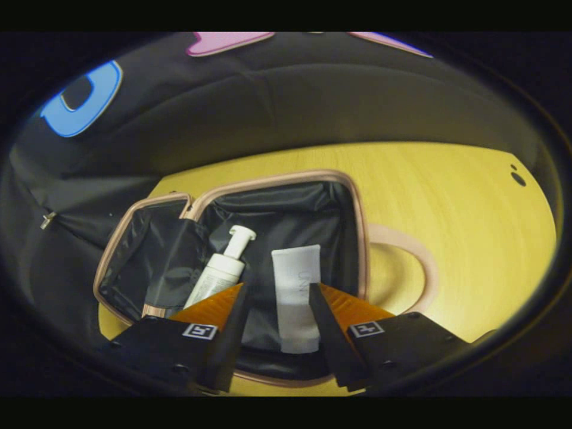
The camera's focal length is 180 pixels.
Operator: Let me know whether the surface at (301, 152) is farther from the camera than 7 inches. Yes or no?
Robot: Yes
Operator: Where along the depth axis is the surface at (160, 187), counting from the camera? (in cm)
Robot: Depth: 46.5 centimetres.
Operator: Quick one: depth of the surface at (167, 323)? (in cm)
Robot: About 5.8 centimetres.
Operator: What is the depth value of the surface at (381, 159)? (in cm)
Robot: About 31.2 centimetres from the camera.
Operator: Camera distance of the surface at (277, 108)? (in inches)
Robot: 10.5 inches from the camera.
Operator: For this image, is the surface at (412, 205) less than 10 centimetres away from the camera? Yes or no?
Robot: No
